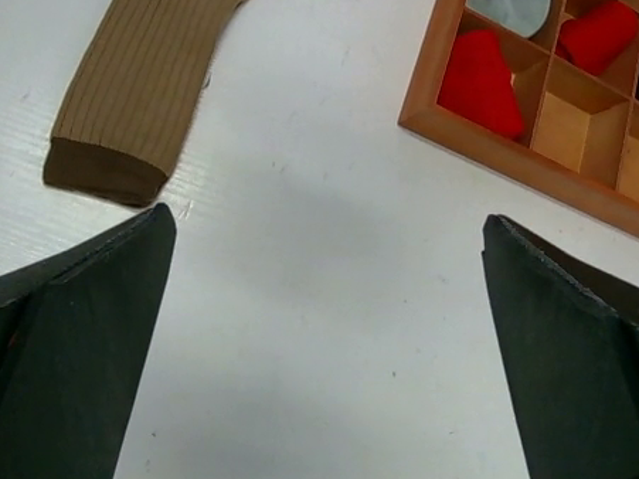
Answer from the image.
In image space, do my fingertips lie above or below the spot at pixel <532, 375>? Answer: above
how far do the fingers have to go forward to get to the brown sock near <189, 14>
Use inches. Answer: 9.6 inches
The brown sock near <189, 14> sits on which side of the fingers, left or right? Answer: left
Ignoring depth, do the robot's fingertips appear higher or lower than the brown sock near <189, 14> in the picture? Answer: lower
